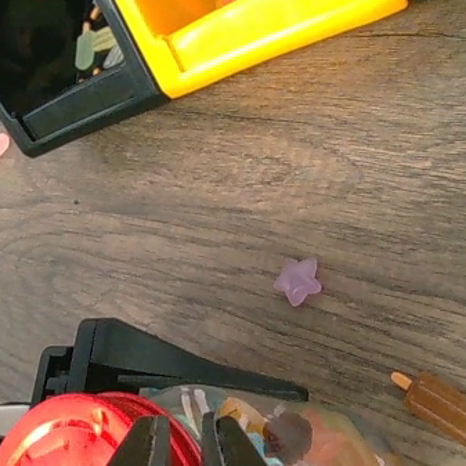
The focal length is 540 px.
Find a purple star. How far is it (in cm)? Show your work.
Pixel: (296, 281)
Edges: (286, 260), (308, 295)
Size in the image = √((308 − 286)² + (295 − 260)²) = 41 px
Real size ≈ 1.8 cm
Depth = focal length × real size ÷ size in the image = 540 × 1.8 ÷ 41 = 23.7 cm
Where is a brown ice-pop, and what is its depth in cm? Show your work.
Pixel: (434, 401)
Edges: (430, 422), (450, 386)
Size in the image = √((450 − 430)² + (422 − 386)²) = 41 px
Real size ≈ 1.4 cm
Depth = focal length × real size ÷ size in the image = 540 × 1.4 ÷ 41 = 18.4 cm
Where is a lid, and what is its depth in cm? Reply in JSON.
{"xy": [62, 443], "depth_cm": 11.5}
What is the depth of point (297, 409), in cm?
17.2
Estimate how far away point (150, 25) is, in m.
0.26
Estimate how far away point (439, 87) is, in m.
0.22
